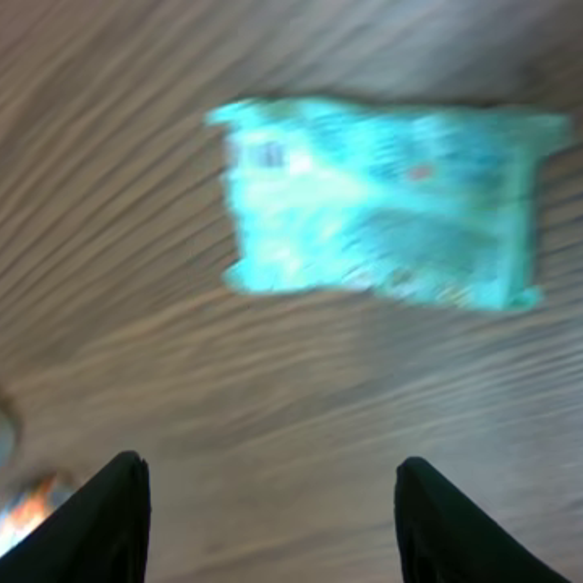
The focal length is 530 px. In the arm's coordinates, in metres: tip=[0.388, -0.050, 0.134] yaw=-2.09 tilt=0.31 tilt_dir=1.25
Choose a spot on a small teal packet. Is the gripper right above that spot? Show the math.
Small teal packet: at (381, 193)
Going straight down, the gripper lands at: (380, 243)
Gap right in the picture ≈ -0.001 m
Gap up in the picture ≈ 0.018 m
Picture right, in the arm's axes = (cos(yaw), sin(yaw)) = (cos(-2.09), sin(-2.09)) = (-0.496, -0.868)
Picture up, in the arm's axes = (-sin(yaw), cos(yaw)) = (0.868, -0.496)
Move = gap right × picture right + gap up × picture up = -0.001 × (-0.496, -0.868) + 0.018 × (0.868, -0.496) = (0.016, -0.008) m
Goal = tip + move = (0.388, -0.050) + (0.016, -0.008) = (0.404, -0.058) m
Length of the move = √(0.016² + (-0.008)²) = 0.018 m
Lined up (within 0.02 m)? 0.018 < 0.02, so yes
